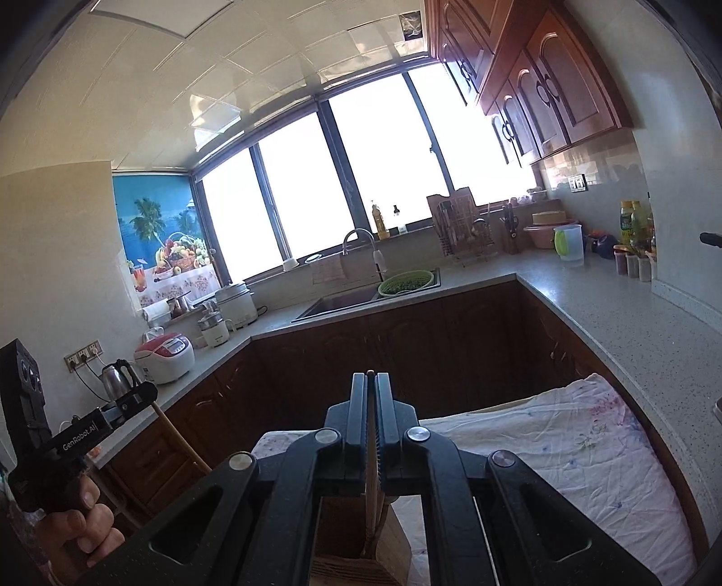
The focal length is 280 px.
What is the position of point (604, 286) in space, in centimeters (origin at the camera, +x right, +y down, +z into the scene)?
(75.1, -7.2, 63.8)

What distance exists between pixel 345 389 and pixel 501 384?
83.2 cm

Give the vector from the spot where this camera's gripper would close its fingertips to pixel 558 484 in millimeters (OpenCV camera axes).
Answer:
(269, 211, 133)

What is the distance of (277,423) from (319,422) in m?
0.266

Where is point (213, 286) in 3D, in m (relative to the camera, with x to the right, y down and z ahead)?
(-1.338, -0.199, 2.159)

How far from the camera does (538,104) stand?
707 millimetres

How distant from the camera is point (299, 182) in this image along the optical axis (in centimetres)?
193.8

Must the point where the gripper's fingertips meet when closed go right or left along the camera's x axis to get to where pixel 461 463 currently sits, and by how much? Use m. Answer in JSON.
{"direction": "right", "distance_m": 0.025}

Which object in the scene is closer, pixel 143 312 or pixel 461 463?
pixel 461 463

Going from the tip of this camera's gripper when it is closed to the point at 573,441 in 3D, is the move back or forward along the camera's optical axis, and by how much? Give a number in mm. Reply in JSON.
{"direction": "forward", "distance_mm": 187}

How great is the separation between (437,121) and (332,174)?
2.805 feet

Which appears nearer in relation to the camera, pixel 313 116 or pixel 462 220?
pixel 462 220

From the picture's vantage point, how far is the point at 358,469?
72 mm

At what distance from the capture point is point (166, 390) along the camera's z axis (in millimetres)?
1015

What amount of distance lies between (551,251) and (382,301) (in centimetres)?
93.6

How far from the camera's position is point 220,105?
1.279 m

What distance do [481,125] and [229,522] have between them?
83.38 inches

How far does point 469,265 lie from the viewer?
4.770 feet

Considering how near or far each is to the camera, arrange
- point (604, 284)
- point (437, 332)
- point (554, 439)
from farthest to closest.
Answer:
point (437, 332)
point (604, 284)
point (554, 439)

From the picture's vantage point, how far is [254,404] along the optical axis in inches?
55.61

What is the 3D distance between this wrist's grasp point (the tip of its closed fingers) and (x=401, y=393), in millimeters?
1359

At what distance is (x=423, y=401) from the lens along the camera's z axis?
4.603ft

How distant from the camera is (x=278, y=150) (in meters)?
1.884

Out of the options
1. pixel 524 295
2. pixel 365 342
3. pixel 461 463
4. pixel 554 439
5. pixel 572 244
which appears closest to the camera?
pixel 461 463

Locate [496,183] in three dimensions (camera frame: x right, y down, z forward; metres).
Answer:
(0.876, -0.853, 1.595)

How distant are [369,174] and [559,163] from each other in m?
1.283
